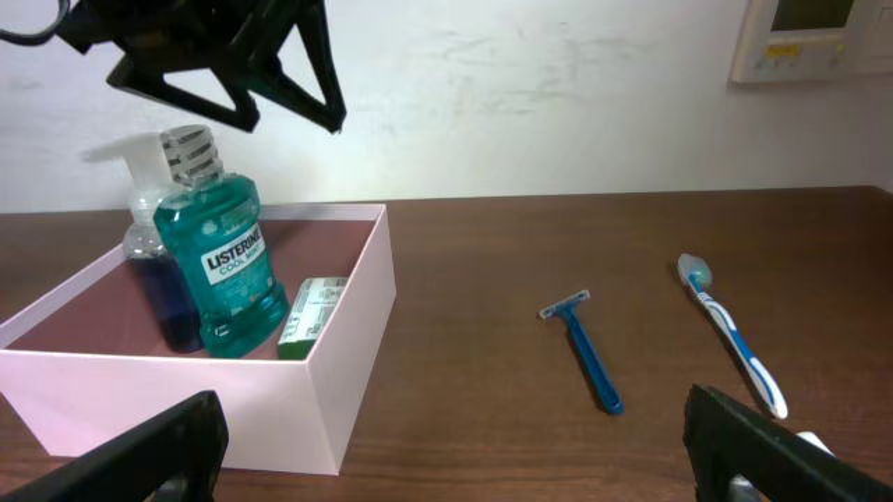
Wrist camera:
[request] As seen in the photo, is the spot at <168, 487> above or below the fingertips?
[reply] below
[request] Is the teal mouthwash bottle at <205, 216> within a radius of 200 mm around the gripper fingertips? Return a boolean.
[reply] false
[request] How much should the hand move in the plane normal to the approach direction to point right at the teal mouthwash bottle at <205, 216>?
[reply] left: 159 mm, down: 34 mm
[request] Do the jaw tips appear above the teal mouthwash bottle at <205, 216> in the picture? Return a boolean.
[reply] false
